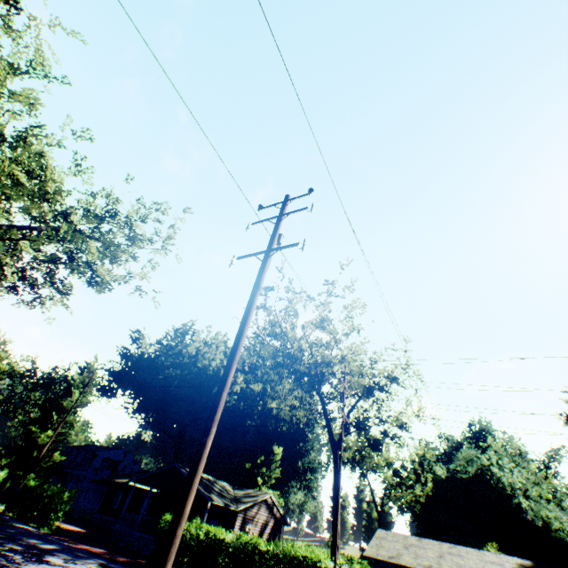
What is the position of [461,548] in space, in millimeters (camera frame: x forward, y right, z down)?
(25250, 15742, 23554)

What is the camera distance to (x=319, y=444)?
60656 millimetres

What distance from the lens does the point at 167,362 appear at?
53125 millimetres

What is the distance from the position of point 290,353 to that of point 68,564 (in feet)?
74.0

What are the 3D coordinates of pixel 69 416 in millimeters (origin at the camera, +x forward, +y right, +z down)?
(40031, -30211, 18702)

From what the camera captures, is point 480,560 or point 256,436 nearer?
point 480,560

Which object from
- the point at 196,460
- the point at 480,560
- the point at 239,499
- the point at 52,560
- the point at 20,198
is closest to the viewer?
the point at 196,460

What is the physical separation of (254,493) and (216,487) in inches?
218

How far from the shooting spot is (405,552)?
24156mm

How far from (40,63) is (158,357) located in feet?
180

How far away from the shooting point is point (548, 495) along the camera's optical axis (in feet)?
165

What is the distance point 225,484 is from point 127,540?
11062 millimetres

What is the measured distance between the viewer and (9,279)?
1209 centimetres

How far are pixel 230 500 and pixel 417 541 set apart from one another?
58.9 ft

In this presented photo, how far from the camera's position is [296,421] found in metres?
55.1

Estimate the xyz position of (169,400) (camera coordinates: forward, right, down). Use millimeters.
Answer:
(49844, -20015, 20483)

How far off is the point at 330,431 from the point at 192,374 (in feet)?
112

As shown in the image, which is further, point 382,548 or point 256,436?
point 256,436

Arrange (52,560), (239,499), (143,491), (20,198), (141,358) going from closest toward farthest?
(20,198) < (52,560) < (239,499) < (143,491) < (141,358)

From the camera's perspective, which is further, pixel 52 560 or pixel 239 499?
pixel 239 499

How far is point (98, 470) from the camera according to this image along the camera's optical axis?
5162 cm

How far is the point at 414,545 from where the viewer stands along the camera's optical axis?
25562 millimetres

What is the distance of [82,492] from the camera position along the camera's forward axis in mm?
48938
